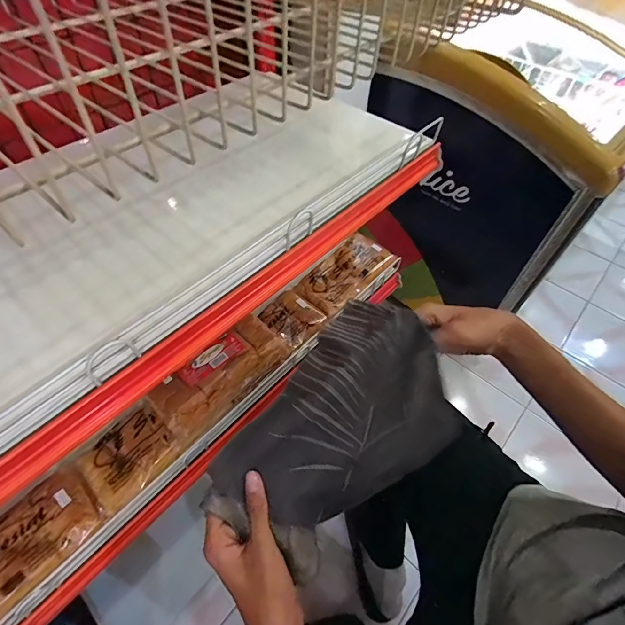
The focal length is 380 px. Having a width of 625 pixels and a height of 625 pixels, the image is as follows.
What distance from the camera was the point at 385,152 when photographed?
22.15 inches

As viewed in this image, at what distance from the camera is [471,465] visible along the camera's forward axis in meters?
0.595

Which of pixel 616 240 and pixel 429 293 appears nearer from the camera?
pixel 429 293

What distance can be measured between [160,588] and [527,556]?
74.5 cm

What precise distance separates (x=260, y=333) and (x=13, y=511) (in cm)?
39.3

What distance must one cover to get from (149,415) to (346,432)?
31.5 cm

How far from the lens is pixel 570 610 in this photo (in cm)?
40.1

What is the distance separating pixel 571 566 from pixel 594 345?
50.55 inches

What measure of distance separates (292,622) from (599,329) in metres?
1.569

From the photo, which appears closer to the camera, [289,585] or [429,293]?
[289,585]

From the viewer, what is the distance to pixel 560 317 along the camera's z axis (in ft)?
4.964

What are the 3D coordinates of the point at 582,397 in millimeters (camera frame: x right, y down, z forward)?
(321, 101, 457)

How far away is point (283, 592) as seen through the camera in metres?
0.360

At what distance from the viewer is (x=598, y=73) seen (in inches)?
49.92

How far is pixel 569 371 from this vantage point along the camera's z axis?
1.508 feet

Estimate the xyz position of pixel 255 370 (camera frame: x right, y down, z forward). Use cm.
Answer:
(-8.9, 8.9, 58.2)

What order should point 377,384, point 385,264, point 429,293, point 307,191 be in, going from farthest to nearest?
point 429,293, point 385,264, point 307,191, point 377,384

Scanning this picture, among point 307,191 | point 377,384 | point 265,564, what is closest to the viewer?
point 265,564

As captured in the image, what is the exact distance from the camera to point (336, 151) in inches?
22.48

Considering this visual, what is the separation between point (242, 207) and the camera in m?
0.484

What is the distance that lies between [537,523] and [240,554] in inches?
14.72

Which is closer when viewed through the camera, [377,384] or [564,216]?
[377,384]

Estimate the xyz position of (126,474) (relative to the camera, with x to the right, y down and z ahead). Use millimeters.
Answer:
(-260, 226, 523)
